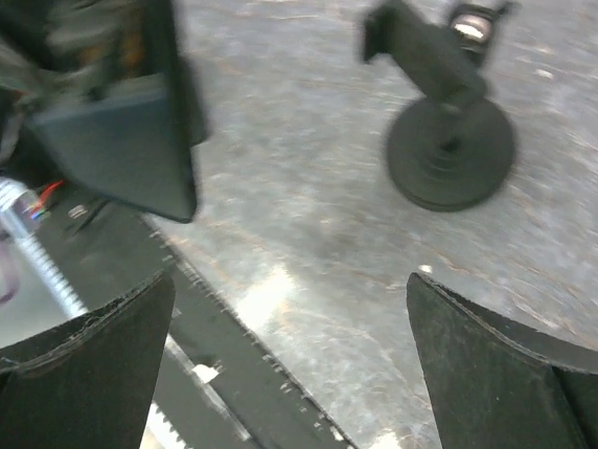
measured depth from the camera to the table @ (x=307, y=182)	39.8 centimetres.
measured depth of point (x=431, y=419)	32.5 centimetres.
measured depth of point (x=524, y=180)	34.6 centimetres.
